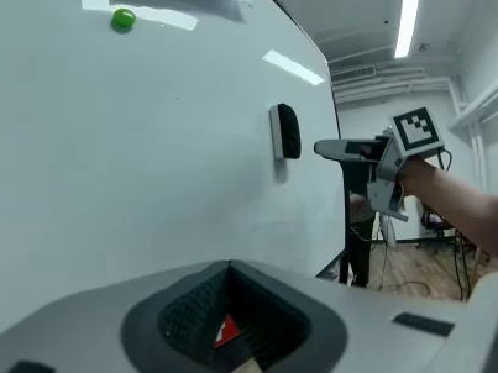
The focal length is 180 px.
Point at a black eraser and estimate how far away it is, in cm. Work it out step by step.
Pixel: (289, 132)
Opposite edges: (282, 103), (288, 160)
Size in the image = √((288 - 282)² + (160 - 103)²) = 57 px
Actual size ≈ 11.3 cm
Distance = focal length · actual size / size in the image = 180 · 11.3 / 57 = 35.7 cm
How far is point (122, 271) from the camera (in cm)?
16.3
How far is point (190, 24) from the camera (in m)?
0.25
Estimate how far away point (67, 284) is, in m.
0.13
